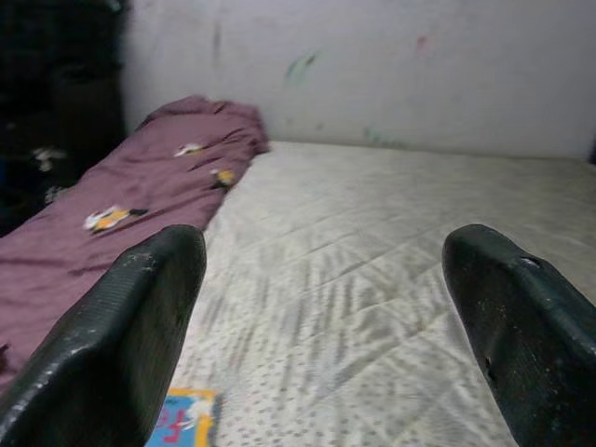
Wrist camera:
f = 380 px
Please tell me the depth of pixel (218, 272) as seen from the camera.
72.6 cm.
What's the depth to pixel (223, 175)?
103.6 cm.
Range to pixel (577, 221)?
96.8 cm.
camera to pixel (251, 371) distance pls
53.4 cm.
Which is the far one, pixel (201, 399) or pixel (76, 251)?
Pixel (76, 251).
